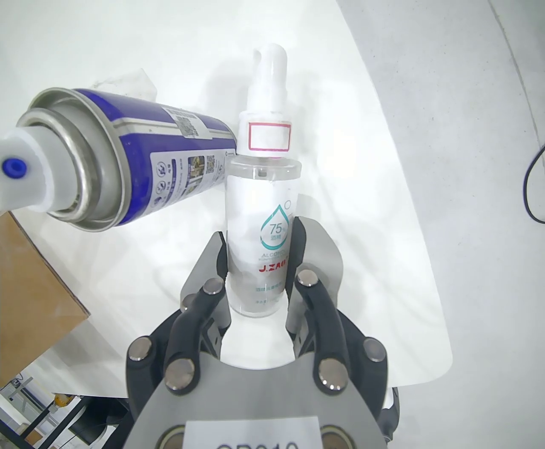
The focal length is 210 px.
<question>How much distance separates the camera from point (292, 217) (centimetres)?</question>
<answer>10.4 centimetres</answer>
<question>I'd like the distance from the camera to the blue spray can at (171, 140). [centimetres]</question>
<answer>7.5 centimetres</answer>
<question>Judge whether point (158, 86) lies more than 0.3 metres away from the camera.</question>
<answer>no</answer>
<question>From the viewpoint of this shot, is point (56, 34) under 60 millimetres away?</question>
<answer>no</answer>
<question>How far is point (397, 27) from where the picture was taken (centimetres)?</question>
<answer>49.8 centimetres</answer>
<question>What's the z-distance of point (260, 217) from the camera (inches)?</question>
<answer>3.7 inches</answer>
